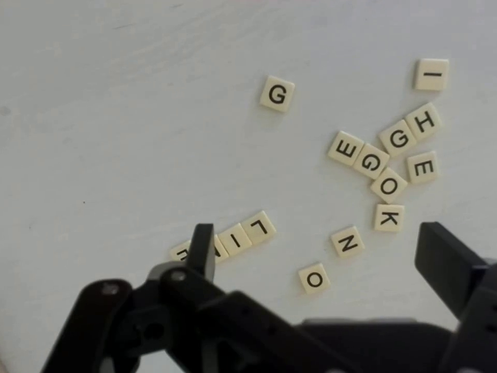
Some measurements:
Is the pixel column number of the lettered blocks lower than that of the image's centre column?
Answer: No
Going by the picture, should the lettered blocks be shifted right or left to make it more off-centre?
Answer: Right
